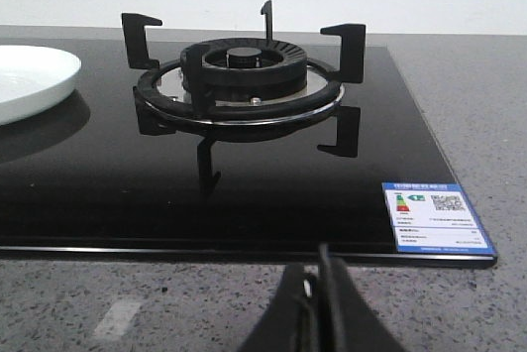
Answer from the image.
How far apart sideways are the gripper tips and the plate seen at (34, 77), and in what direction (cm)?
Left by 25.3 centimetres.
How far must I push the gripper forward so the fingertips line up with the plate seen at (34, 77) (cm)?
34.5 centimetres.
